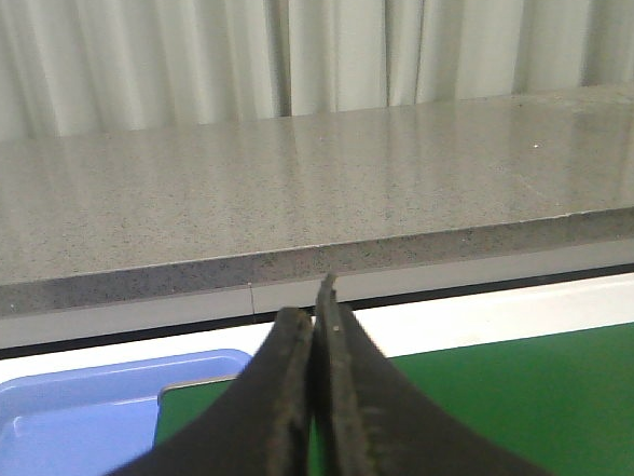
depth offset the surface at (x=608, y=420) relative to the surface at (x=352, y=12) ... -28 in.
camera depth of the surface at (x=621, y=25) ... 47 in.
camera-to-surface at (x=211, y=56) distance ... 44 in.
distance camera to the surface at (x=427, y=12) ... 44 in.
